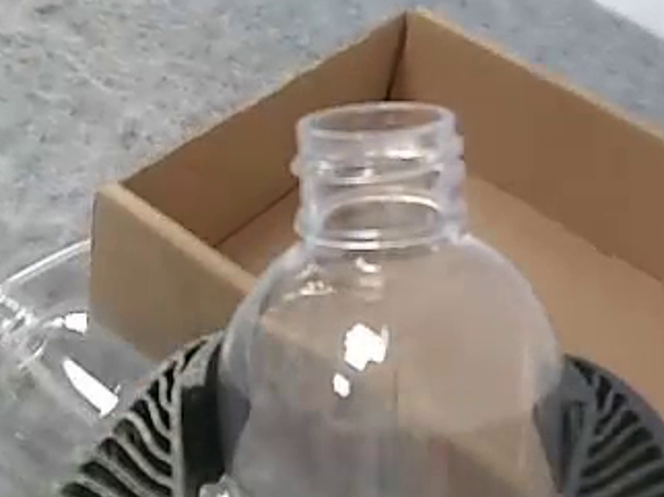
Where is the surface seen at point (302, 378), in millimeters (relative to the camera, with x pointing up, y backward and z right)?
(-15, -110, -3)

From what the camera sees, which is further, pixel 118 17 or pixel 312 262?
pixel 118 17

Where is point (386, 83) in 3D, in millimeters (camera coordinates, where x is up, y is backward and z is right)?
(62, -347, 20)

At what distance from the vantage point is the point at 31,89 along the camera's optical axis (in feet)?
1.126

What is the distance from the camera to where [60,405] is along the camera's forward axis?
0.247 meters

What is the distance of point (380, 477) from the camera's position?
0.109 m

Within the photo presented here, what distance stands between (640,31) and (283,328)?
407 mm

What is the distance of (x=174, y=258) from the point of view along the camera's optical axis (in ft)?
0.763

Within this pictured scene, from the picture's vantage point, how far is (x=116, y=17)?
1.270 ft

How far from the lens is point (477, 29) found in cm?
43.3

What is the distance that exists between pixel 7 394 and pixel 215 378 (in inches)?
5.54

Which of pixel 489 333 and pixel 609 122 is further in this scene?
pixel 609 122

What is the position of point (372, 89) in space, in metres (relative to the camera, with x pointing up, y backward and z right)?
(0.059, -0.341, 0.015)

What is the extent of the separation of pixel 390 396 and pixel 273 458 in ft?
0.057

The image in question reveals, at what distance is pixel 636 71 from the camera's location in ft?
1.417

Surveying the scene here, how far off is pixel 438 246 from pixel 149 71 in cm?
27.2

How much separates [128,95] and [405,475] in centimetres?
27.0

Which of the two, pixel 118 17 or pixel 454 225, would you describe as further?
pixel 118 17

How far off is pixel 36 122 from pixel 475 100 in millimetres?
154

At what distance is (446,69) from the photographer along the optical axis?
0.332 metres

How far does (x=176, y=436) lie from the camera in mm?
111
